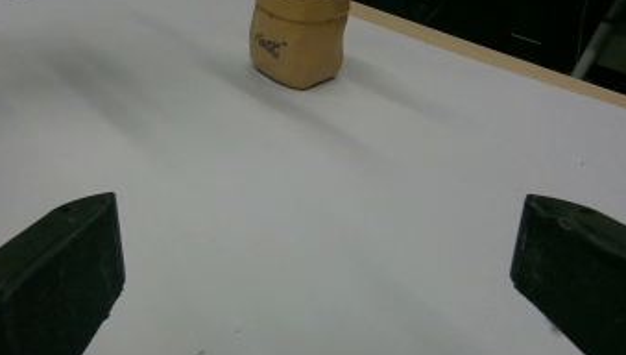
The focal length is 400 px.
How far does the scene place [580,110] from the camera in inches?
13.84

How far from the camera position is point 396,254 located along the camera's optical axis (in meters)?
0.216

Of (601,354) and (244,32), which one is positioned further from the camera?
(244,32)

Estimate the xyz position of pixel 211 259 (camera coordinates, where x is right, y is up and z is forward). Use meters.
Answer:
(-0.052, -0.042, 0.201)

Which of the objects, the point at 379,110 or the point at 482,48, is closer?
the point at 379,110

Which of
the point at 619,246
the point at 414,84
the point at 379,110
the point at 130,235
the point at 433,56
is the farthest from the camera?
the point at 433,56

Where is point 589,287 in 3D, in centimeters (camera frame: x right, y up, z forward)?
(5.0, -2.0, 7.6)

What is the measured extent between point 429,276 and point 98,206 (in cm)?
17.0

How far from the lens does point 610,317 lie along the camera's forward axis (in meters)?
0.073

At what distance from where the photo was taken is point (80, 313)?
0.226 ft

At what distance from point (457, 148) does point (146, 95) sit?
0.242 meters

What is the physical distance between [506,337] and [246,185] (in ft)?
0.513

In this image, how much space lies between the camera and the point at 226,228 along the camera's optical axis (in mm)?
219

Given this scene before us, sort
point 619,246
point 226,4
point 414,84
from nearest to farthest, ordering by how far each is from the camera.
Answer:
point 619,246 → point 414,84 → point 226,4

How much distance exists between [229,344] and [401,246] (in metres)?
0.104

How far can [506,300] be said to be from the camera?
20.1 cm

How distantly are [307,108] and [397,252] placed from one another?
15.0 cm

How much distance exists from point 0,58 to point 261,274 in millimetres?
337

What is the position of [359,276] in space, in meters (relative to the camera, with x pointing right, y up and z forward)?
(0.023, -0.050, 0.203)

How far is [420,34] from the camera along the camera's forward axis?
1.704 ft

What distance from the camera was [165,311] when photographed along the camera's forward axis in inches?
6.97

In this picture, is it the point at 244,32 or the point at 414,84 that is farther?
the point at 244,32

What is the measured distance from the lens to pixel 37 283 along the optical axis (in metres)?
0.058
